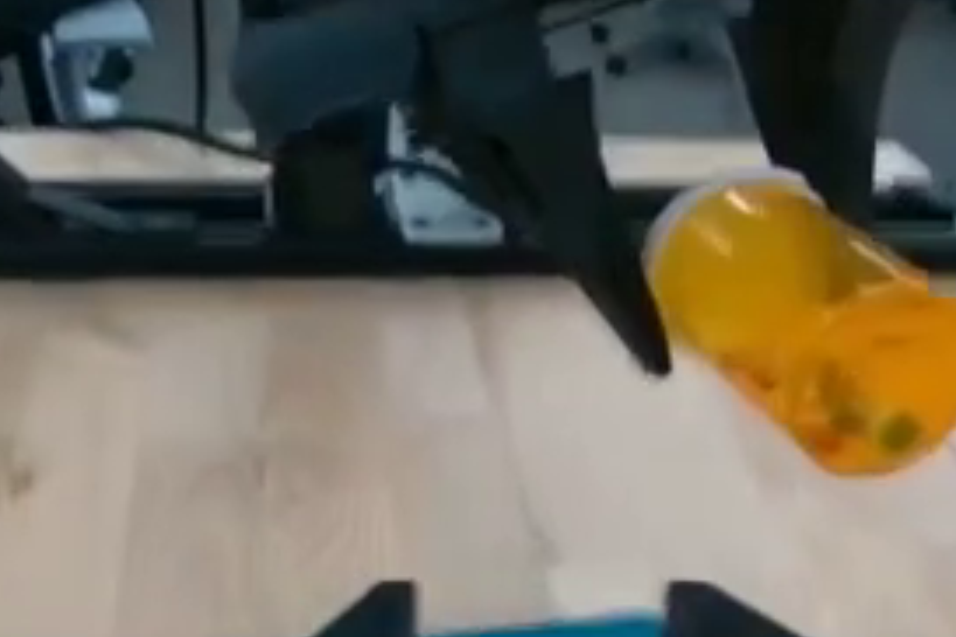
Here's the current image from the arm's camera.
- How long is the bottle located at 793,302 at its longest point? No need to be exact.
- 75 millimetres.
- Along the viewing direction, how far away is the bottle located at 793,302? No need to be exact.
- Close to 216 millimetres.
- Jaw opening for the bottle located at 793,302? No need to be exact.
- I'd estimate 41 millimetres.
